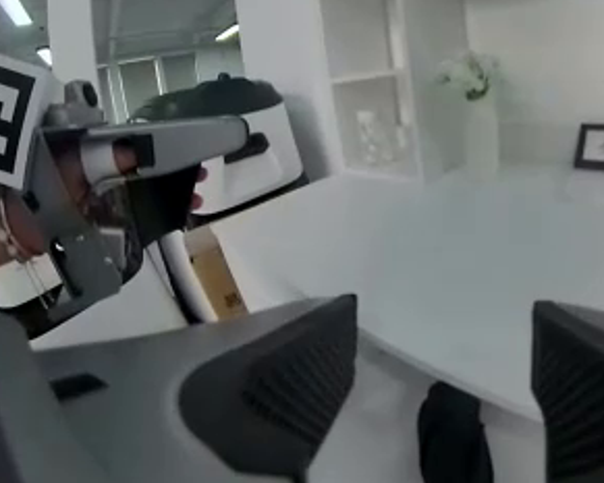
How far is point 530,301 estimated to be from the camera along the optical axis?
273mm

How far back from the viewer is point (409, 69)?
510 mm

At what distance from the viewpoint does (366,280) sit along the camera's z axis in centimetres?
40.8

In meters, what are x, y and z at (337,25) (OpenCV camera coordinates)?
(0.049, -0.537, 0.689)

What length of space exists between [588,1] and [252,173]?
3.593 ft

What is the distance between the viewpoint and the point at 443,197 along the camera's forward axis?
1.801 ft

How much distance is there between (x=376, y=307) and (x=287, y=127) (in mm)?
975

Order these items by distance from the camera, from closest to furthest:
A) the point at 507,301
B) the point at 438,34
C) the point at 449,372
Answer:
the point at 449,372 → the point at 507,301 → the point at 438,34

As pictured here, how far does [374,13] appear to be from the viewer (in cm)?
72.6

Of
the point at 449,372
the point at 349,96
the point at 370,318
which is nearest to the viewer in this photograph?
the point at 449,372

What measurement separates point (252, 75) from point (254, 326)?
5.960 ft

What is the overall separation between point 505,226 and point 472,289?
0.496 ft

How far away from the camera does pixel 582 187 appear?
38.0 cm

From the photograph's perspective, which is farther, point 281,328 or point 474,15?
point 474,15

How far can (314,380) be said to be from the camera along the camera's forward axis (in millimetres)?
92

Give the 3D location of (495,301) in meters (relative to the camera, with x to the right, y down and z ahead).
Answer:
(0.193, 0.075, 0.296)

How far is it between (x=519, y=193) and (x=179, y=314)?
3.814 ft

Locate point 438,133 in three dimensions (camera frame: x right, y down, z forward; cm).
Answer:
(28.5, -22.8, 60.4)

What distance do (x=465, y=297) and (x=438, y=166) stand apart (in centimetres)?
40.7

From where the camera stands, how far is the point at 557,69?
16.99 inches

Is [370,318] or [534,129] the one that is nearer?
[370,318]

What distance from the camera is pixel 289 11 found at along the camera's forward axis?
3.729 feet

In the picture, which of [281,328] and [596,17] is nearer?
[281,328]
